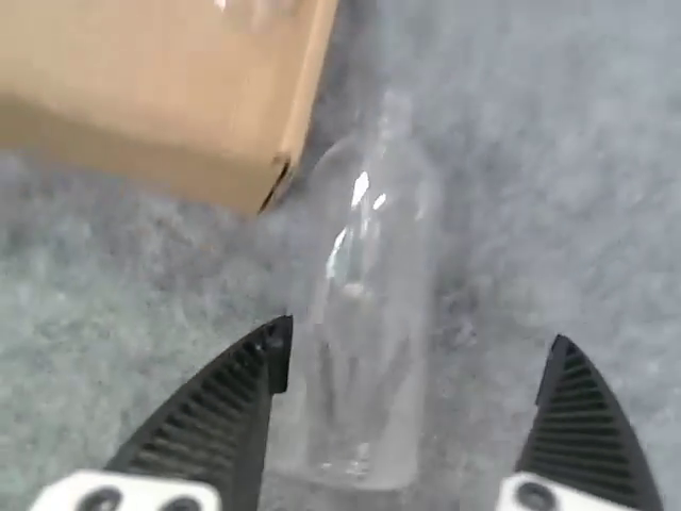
In the image, the cardboard box at (178, 100) is, relative to the bottle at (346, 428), on the left.
Vertical direction in the photo, the bottle to the cardboard box at (178, 100): up.
